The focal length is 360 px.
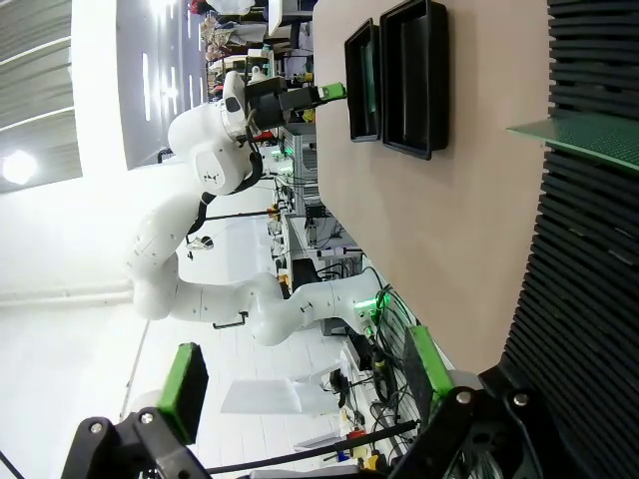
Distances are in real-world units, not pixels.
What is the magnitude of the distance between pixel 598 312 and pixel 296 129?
2716 mm

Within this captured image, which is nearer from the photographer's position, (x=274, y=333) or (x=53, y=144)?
(x=274, y=333)

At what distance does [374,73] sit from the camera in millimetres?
476

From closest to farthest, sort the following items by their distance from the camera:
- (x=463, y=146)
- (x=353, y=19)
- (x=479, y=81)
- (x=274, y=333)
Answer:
(x=479, y=81), (x=463, y=146), (x=353, y=19), (x=274, y=333)

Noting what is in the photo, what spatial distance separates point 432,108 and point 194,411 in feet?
1.157

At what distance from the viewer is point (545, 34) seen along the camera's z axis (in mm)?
202

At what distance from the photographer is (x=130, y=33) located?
137.82 inches

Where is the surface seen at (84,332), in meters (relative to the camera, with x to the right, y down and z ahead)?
(-2.926, 1.038, 3.719)

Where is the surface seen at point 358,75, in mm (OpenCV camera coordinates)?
(66, -304, 582)

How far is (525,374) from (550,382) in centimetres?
3.1

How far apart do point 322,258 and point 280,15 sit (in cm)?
195.5

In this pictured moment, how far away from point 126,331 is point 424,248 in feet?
14.053

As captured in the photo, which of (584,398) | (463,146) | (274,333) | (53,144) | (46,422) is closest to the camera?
(584,398)

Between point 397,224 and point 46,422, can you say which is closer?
point 397,224

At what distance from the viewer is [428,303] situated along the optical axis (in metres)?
0.470

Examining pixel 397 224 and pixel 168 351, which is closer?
pixel 397 224

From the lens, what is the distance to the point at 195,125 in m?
0.594

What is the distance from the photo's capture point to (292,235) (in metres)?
2.818

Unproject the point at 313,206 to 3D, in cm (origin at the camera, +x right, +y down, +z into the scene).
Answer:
(-6.3, -32.5, 273.8)

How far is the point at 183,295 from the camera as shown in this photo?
92.4 centimetres

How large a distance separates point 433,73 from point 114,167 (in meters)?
4.317

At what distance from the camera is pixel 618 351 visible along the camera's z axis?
161mm

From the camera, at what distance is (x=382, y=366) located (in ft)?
3.331
